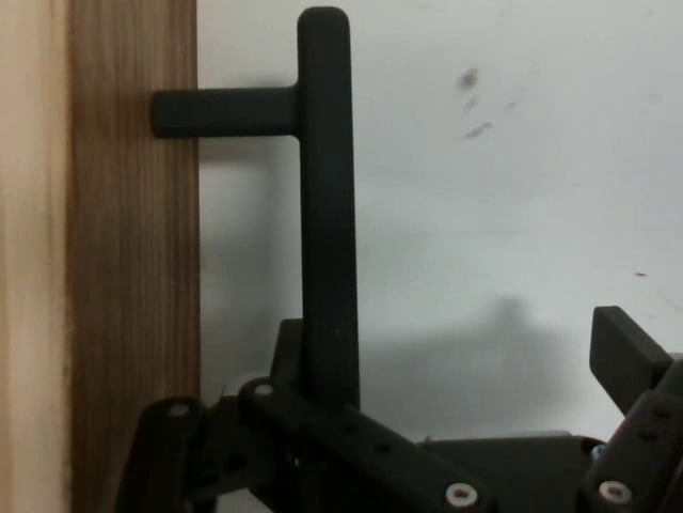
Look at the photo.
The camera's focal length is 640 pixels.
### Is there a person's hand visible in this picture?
No, there isn't.

### In this picture, how far from the camera is the handle at (326,213)?
~15.9 cm

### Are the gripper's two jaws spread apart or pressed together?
The gripper's jaws are spread apart.

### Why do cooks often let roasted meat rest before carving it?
Resting helps the meat hold on to more of its juices when it is cut.

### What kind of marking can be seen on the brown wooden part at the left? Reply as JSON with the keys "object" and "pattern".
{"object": "brown wooden part", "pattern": "streaky wood grain"}

